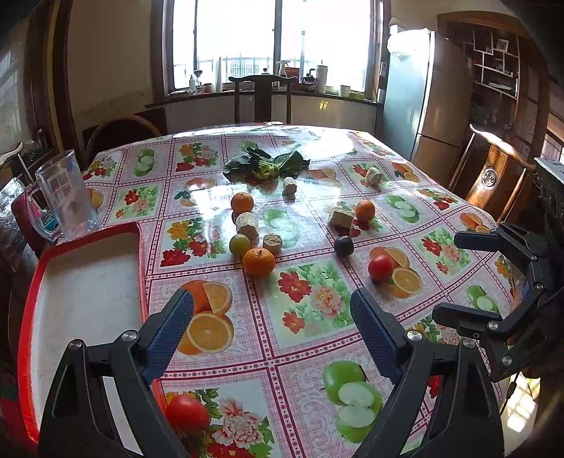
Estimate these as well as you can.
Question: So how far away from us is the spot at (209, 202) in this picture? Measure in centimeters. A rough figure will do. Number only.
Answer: 35

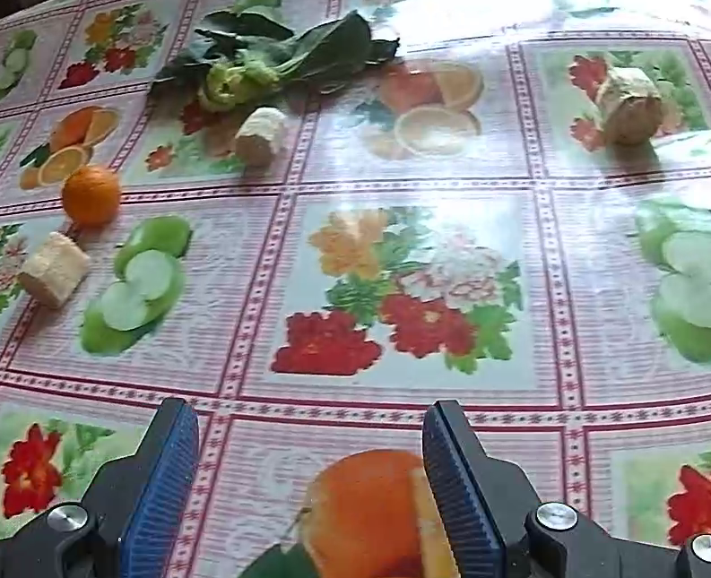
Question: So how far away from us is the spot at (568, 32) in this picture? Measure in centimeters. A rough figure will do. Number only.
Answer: 31

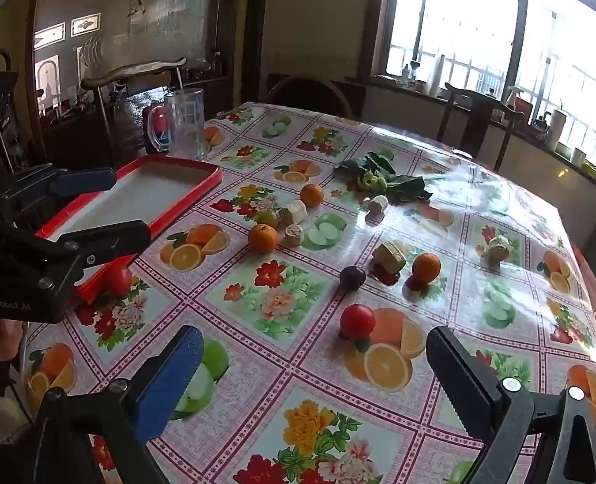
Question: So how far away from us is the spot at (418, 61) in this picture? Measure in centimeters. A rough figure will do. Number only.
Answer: 134

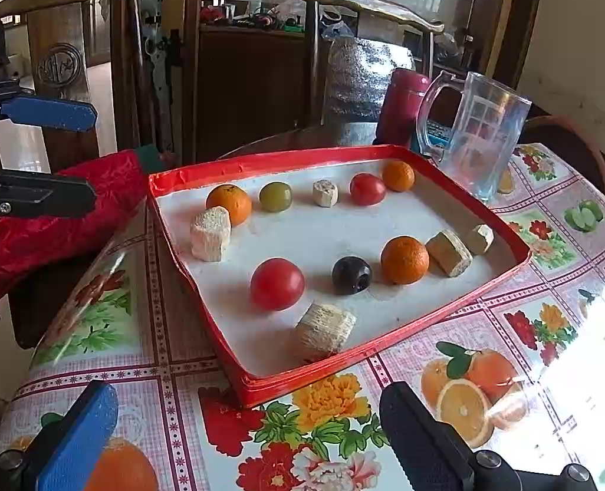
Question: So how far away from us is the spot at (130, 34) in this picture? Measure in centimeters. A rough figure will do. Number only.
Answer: 64

